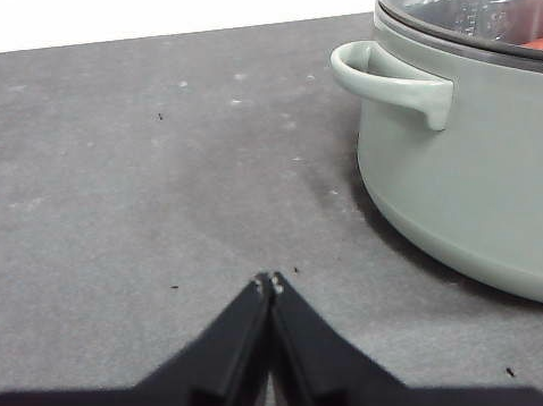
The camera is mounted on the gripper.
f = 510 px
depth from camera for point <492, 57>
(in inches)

8.6 in

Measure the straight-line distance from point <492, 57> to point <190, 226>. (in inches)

8.4 in

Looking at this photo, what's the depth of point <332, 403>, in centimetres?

6.4 cm

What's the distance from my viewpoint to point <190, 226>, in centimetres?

35.2 cm

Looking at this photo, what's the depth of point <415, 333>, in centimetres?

26.8 cm

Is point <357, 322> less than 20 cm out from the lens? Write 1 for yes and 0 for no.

0

